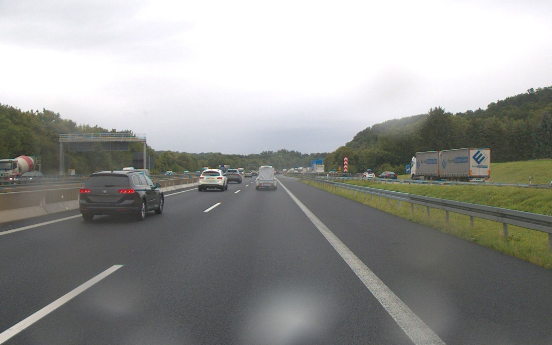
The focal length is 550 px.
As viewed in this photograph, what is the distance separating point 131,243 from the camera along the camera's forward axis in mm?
11670

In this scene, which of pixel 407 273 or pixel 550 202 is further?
pixel 550 202

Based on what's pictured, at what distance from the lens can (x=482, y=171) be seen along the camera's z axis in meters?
61.6

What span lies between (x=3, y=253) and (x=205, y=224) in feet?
21.0

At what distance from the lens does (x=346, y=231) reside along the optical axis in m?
14.3

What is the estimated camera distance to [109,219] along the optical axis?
14825 millimetres

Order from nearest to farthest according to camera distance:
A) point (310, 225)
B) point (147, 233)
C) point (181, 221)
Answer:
point (147, 233), point (310, 225), point (181, 221)

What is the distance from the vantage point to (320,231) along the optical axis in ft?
46.3

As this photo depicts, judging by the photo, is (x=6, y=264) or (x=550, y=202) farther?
(x=550, y=202)

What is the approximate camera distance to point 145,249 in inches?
422

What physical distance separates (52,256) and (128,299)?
159 inches

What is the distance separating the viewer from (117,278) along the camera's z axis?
7851 millimetres

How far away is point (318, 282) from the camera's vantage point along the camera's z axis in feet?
25.0

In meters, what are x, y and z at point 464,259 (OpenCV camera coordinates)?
(3.33, 1.47, 9.65)

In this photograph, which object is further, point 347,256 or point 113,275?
point 347,256

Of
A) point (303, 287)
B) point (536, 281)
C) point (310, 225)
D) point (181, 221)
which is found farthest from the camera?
point (181, 221)

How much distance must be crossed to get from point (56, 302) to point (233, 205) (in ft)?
59.7

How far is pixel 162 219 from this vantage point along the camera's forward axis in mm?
17110

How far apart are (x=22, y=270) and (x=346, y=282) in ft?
16.1

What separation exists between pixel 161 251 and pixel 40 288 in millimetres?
3429

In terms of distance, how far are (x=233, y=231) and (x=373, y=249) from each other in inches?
168

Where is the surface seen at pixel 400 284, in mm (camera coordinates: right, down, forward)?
(1737, 1480, 7584)

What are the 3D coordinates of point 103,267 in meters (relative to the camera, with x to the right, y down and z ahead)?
(-2.74, 1.44, 8.77)
